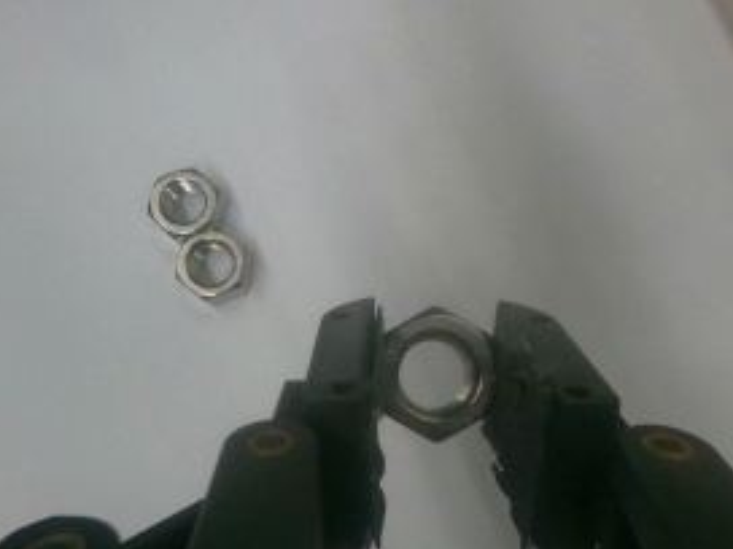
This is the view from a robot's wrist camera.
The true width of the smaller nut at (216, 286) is 2.4 cm.
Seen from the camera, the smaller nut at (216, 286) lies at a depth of 18.0 cm.
